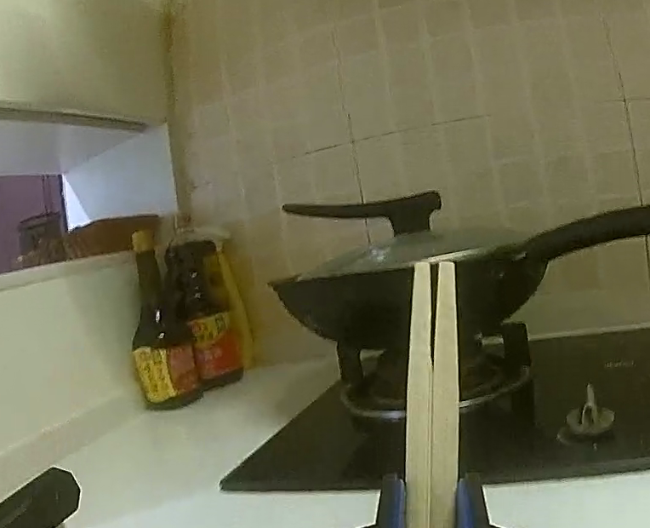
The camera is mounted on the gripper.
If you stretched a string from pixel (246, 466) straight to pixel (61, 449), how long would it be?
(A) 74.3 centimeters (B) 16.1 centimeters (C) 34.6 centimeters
C
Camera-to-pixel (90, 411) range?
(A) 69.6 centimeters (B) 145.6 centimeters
A
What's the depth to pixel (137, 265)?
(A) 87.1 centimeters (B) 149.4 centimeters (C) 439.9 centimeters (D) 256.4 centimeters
A
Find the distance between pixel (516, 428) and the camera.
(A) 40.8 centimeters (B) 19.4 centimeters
A
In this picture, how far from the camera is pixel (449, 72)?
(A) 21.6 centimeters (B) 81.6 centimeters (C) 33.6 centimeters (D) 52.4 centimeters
B
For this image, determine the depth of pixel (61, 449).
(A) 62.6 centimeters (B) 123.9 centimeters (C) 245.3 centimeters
A
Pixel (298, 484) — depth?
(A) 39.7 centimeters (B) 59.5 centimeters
A
